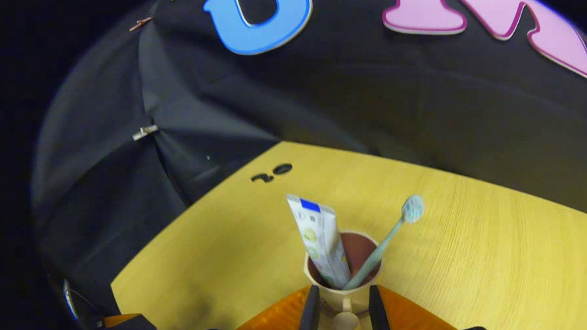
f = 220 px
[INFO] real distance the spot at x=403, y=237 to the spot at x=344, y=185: 19 centimetres
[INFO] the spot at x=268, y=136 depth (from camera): 70 centimetres
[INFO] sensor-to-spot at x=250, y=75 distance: 50 centimetres
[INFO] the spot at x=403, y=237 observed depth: 26 centimetres
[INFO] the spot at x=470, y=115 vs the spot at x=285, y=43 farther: the spot at x=285, y=43
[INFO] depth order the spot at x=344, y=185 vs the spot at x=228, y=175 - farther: the spot at x=228, y=175
